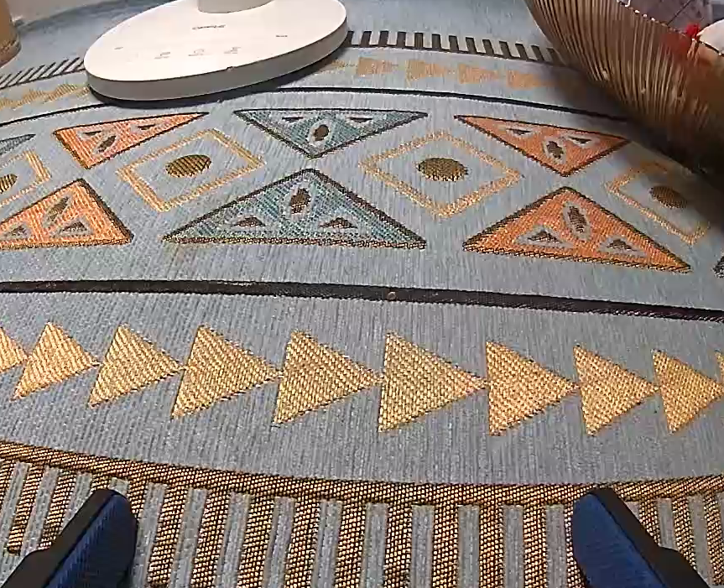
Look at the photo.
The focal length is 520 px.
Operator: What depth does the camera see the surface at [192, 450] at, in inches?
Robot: approximately 4.6 in
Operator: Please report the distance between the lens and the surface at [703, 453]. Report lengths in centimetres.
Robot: approximately 11.6 cm
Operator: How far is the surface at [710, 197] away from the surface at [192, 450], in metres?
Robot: approximately 0.231 m
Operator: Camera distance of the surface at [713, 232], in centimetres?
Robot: approximately 17.8 cm
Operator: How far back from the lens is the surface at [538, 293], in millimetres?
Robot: approximately 153 mm
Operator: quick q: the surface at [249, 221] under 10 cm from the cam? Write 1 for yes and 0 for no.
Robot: 0
